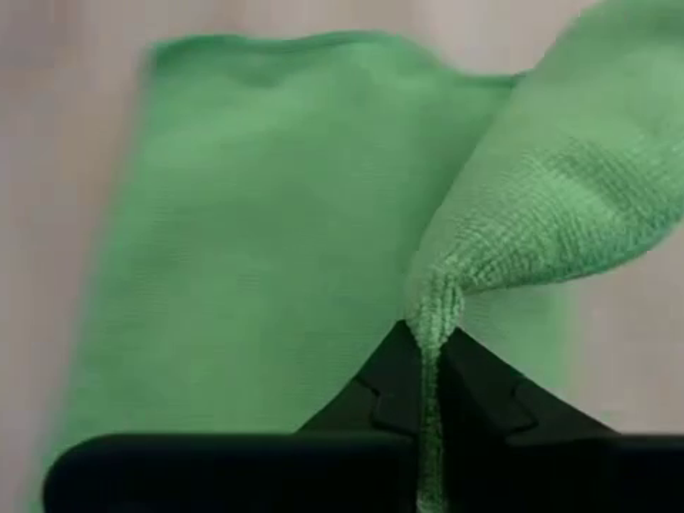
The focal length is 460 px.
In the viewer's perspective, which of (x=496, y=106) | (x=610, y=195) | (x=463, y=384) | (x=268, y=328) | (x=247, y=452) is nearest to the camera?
(x=247, y=452)

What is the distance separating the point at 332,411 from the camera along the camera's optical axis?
0.064 m

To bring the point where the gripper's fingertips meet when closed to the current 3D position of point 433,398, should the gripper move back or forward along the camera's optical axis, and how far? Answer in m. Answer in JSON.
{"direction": "back", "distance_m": 0.019}

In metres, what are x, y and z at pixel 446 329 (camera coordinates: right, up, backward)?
(0.022, -0.015, -0.094)

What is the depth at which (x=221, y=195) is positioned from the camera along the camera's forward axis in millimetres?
176

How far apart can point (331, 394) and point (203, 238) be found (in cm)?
7.3

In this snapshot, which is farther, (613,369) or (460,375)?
(613,369)

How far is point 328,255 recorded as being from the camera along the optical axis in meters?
0.174

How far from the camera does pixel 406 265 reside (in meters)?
0.173

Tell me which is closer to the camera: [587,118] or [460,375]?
[460,375]

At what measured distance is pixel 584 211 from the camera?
11.0 cm

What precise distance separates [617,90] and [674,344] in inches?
4.53

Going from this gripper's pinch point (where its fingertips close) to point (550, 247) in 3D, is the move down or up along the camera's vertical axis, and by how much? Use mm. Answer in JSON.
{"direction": "up", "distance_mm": 21}

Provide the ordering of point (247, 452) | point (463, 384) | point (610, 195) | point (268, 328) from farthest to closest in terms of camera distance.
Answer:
1. point (268, 328)
2. point (610, 195)
3. point (463, 384)
4. point (247, 452)

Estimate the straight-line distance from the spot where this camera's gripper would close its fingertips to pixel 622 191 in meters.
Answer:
0.064

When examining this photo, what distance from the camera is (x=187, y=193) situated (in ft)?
0.576

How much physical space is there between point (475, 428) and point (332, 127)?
0.142 meters

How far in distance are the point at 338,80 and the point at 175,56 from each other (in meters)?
0.065

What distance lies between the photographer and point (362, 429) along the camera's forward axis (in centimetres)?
5.8

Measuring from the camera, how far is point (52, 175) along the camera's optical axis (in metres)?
0.178

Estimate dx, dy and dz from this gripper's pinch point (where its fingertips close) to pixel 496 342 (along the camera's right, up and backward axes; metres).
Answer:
(0.041, -0.014, -0.065)

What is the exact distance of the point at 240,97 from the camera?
18.6 cm

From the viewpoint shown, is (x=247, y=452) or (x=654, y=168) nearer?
(x=247, y=452)

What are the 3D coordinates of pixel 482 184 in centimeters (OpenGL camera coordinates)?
(3.6, 1.9, -11.7)

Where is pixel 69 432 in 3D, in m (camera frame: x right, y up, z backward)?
(-0.090, -0.059, -0.159)

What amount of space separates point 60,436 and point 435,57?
20.2 centimetres
